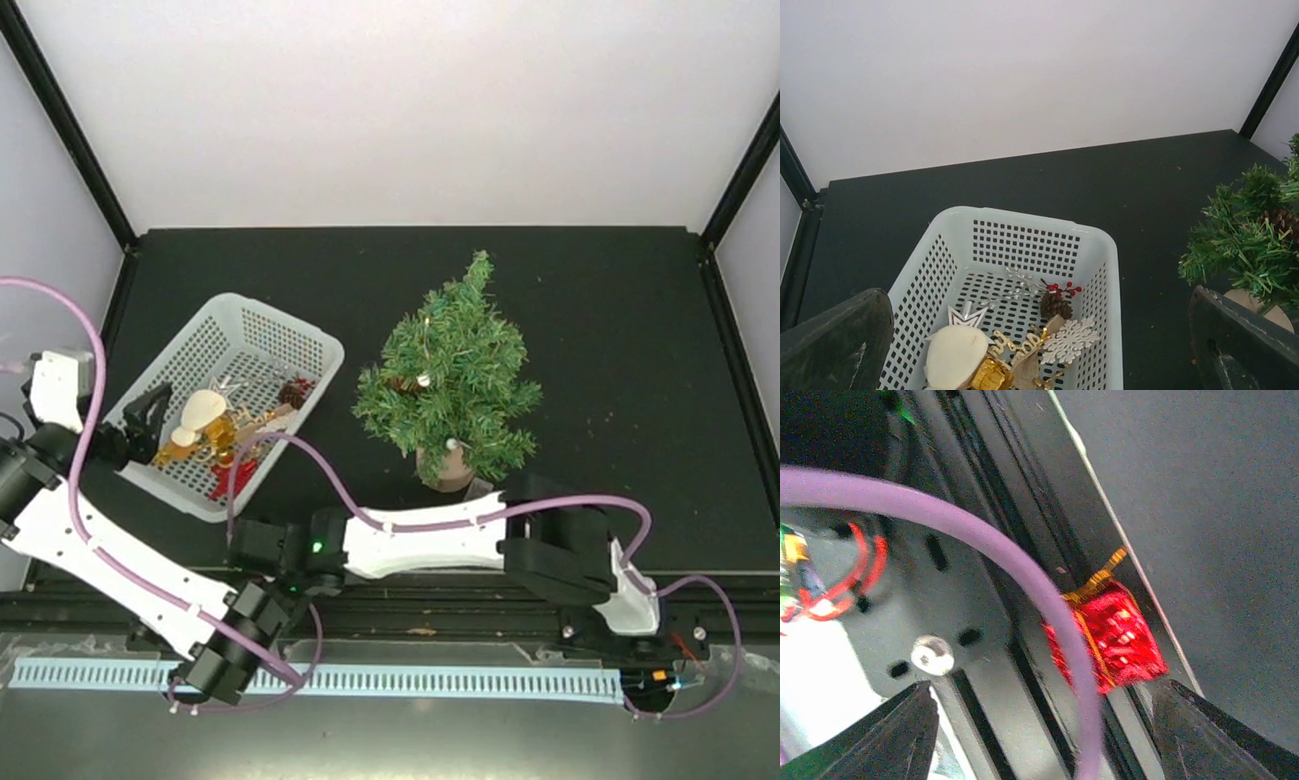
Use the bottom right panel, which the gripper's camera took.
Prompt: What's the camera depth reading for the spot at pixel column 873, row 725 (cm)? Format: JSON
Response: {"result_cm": 6.5}

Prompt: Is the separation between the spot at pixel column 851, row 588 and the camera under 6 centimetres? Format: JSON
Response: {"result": false}

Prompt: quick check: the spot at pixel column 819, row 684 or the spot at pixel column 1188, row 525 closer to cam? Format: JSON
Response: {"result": "spot at pixel column 1188, row 525"}

